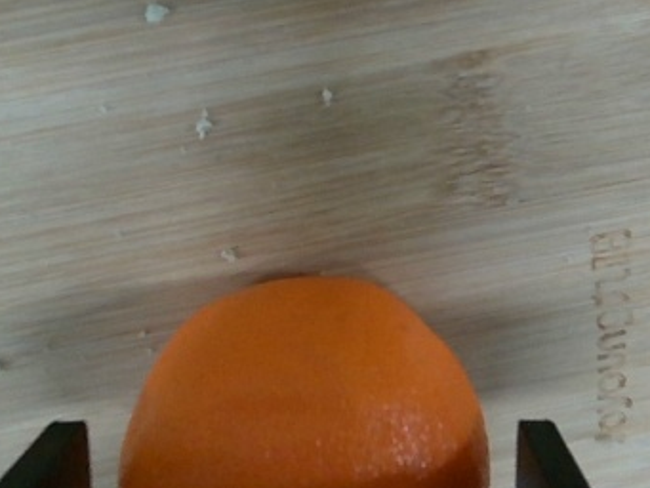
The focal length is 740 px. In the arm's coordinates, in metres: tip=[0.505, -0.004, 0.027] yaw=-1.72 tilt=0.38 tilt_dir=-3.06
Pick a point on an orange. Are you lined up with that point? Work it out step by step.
Orange: pixel (304, 439)
Spot straight below the gripper: (301, 381)
Offset right in the image ~ 0.000 m
Offset up in the image ~ 0.028 m, ignoring height (the point only appears below the landing spot because of the viewpoint)
Image right, in the arm's axes = (cos(yaw), sin(yaw)) = (cos(-1.72), sin(-1.72)) = (-0.149, -0.989)
Image up, in the arm's axes = (-sin(yaw), cos(yaw)) = (0.989, -0.149)
Move = offset right * image right + offset up * image up = 0.000 * (-0.149, -0.989) + 0.028 * (0.989, -0.149) = (0.028, -0.004) m
New position = tip + move = (0.505, -0.004) + (0.028, -0.004) = (0.533, -0.008) m
Length of the move = sqrt(0.028**2 + (-0.004)**2) = 0.028 m
Lined up (within 0.02 m)? 0.028 >= 0.02, so no
